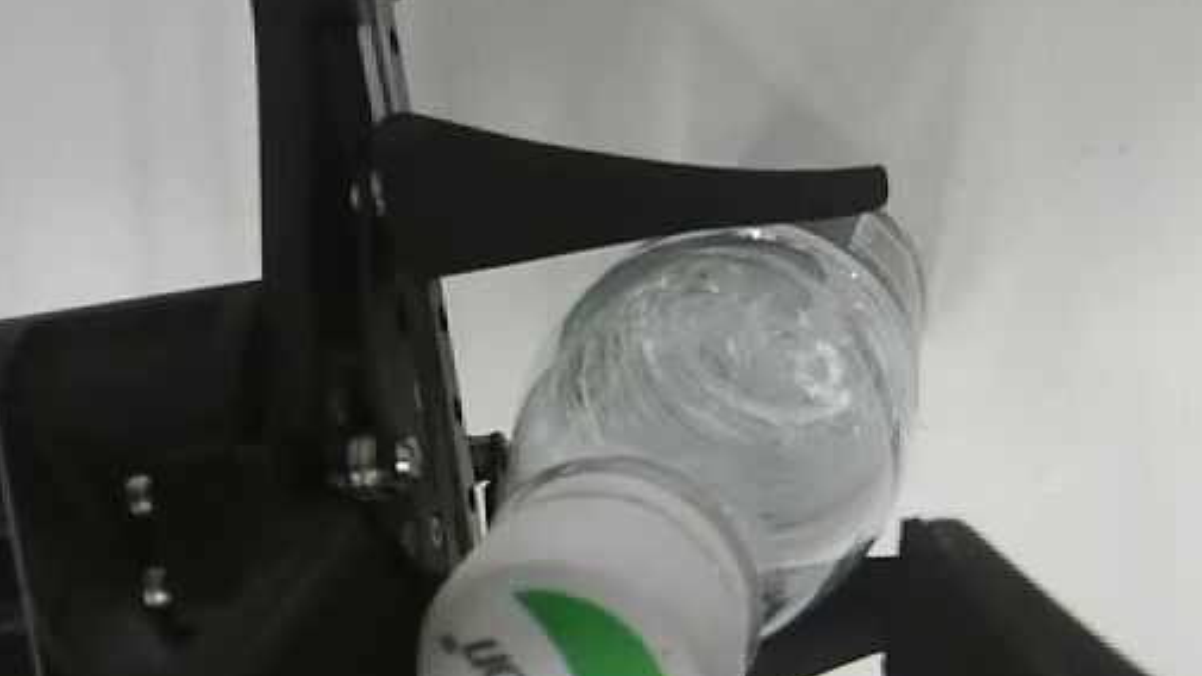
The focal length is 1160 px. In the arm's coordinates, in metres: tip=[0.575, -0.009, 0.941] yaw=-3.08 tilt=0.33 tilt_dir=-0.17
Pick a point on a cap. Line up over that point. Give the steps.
Cap: pixel (589, 655)
Going straight down, the gripper lands at: (637, 608)
Offset right in the picture: about -0.001 m
Offset up in the picture: about 0.002 m
Picture right, in the arm's axes = (cos(yaw), sin(yaw)) = (cos(-3.08), sin(-3.08)) = (-0.998, -0.062)
Picture up, in the arm's axes = (-sin(yaw), cos(yaw)) = (0.062, -0.998)
Move = offset right * picture right + offset up * picture up = -0.001 * (-0.998, -0.062) + 0.002 * (0.062, -0.998) = (0.001, -0.002) m
New position = tip + move = (0.575, -0.009) + (0.001, -0.002) = (0.576, -0.011) m
Length of the move = sqrt(0.001^2 + (-0.002)^2) = 0.002 m
Lined up to begin with (within 0.02 m)? 0.002 < 0.02, so yes
